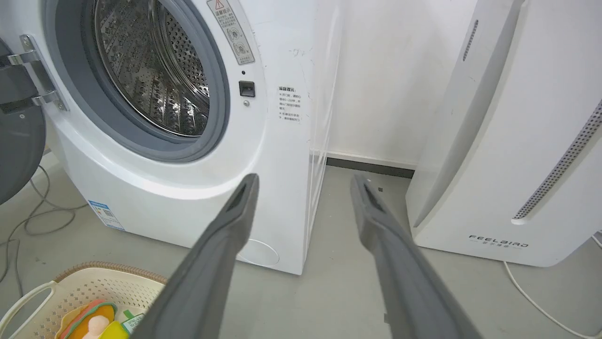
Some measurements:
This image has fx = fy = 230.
<question>Which is the more faraway one, pixel (157, 218) or pixel (270, 192)?
(A) pixel (157, 218) (B) pixel (270, 192)</question>
<answer>A</answer>
<question>Which is the more faraway one, pixel (280, 203) or pixel (330, 232)?
(A) pixel (330, 232) (B) pixel (280, 203)</question>
<answer>A</answer>
<question>Which is the more faraway one, pixel (257, 305) or pixel (551, 84)?
(A) pixel (551, 84) (B) pixel (257, 305)</question>
<answer>B</answer>
<question>Which is the more faraway one, pixel (182, 112) or the plush toy at pixel (92, 323)?
(A) the plush toy at pixel (92, 323) (B) pixel (182, 112)</question>
<answer>B</answer>
<question>Say how far pixel (551, 84) is from the plush toy at pixel (92, 323).
(A) 60.9 cm (B) 91.3 cm</question>
<answer>B</answer>
<question>Quick check: how far is pixel (330, 232) from pixel (157, 218)?
(A) 26.7 cm (B) 48.0 cm (C) 155.5 cm (D) 86.4 cm</question>
<answer>B</answer>
<question>distance from pixel (280, 203) to pixel (270, 192)?
(A) 1.1 cm (B) 5.0 cm (C) 3.1 cm (D) 1.9 cm</question>
<answer>C</answer>
<question>From pixel (182, 112), how far is pixel (257, 305)?
(A) 194.1 cm (B) 27.3 cm (C) 52.5 cm (D) 100.9 cm</question>
<answer>C</answer>
